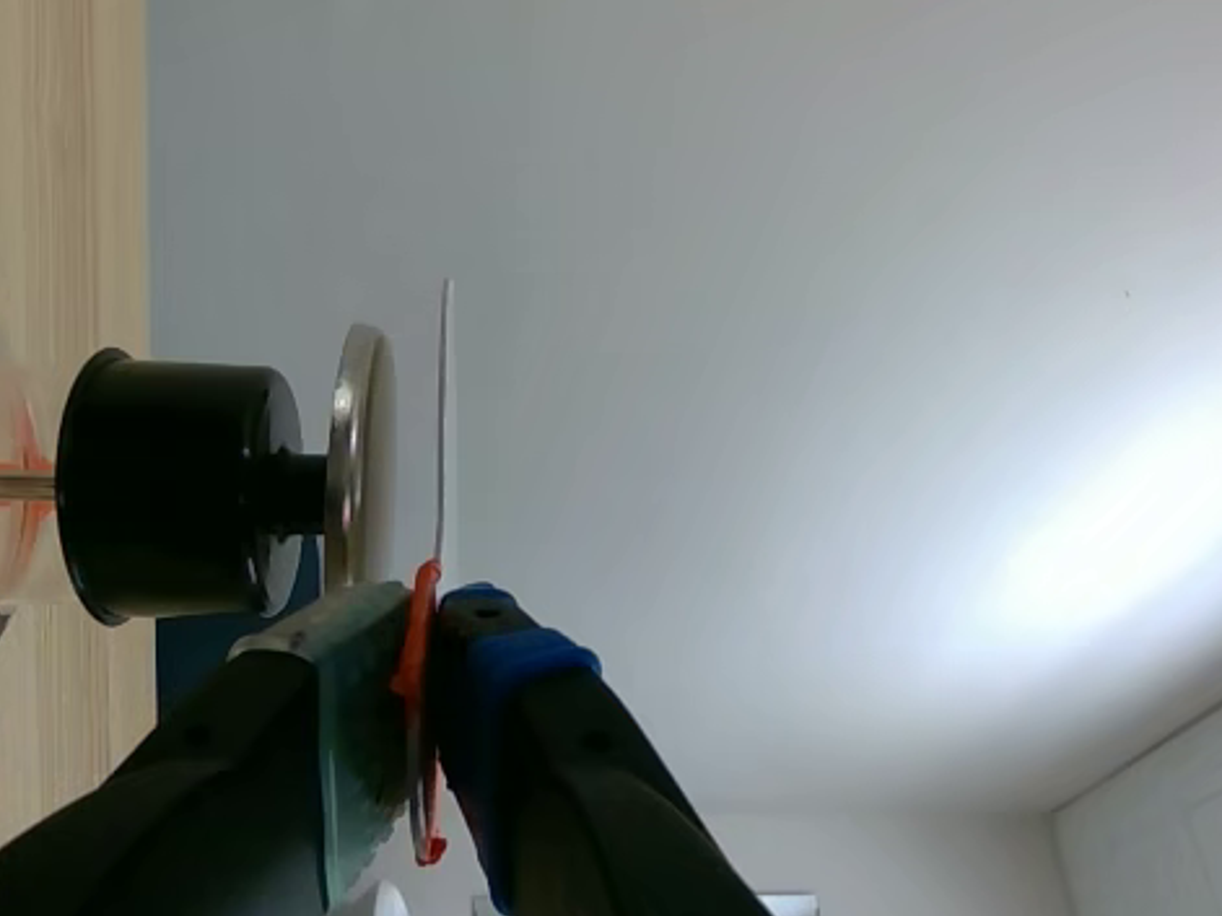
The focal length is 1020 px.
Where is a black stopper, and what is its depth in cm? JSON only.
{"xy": [188, 486], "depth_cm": 13.7}
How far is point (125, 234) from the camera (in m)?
0.47
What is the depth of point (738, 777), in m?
2.63
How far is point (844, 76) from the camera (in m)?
1.00
